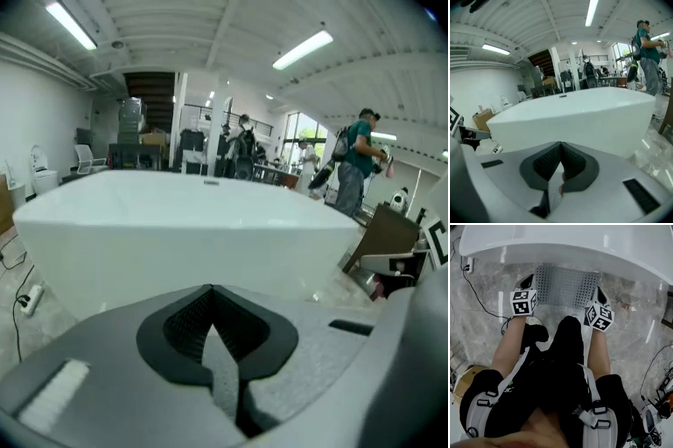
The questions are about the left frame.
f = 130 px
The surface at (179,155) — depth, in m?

The picture puts the surface at (179,155) at a depth of 2.80 meters.

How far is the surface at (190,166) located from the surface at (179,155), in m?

The Euclidean distance from the surface at (190,166) to the surface at (179,155) measures 0.79 meters.

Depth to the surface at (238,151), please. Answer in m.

The surface at (238,151) lies at roughly 2.03 meters from the camera.

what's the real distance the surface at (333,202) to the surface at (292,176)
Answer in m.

The surface at (292,176) lies at a distance from the surface at (333,202) of about 2.80 meters.

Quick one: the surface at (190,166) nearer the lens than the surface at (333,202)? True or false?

true

